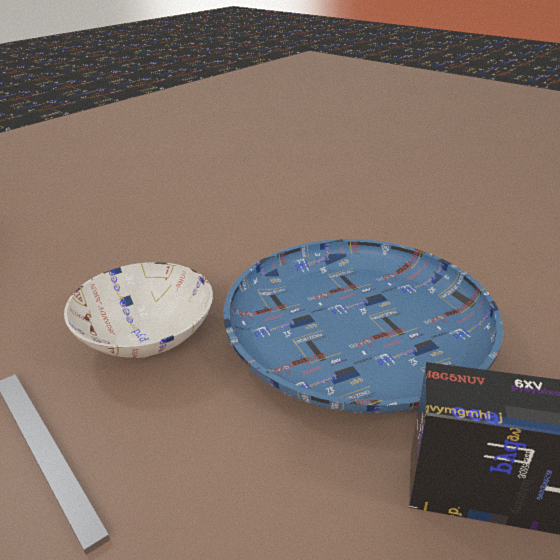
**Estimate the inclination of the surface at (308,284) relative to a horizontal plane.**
0 degrees

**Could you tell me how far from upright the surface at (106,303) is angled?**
43 degrees

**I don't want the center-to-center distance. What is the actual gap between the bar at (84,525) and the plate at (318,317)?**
10.5 centimetres

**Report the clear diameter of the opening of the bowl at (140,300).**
8.8 centimetres

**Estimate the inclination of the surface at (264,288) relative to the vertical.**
63 degrees

